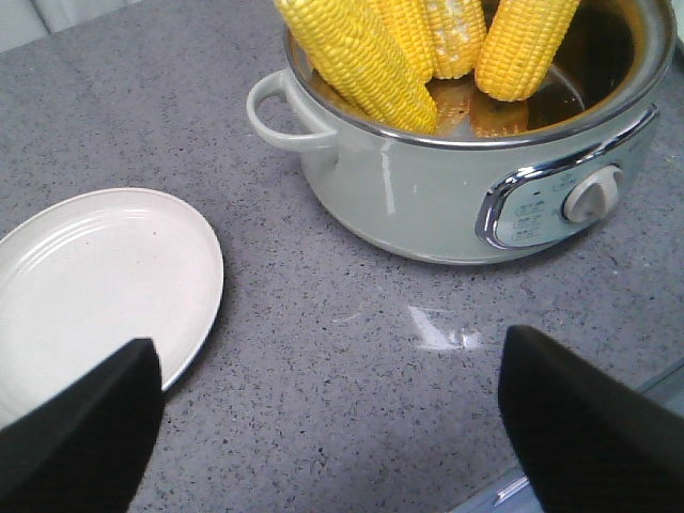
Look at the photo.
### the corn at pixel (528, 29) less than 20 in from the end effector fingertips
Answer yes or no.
Yes

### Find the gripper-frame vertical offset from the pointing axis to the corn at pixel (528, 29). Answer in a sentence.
The gripper should go 2.7 in up.

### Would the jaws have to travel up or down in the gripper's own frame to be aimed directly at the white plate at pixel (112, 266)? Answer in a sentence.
Go down.

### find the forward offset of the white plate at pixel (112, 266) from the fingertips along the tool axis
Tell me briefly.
Approximately 10.9 in.

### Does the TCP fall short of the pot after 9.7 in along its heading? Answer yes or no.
No

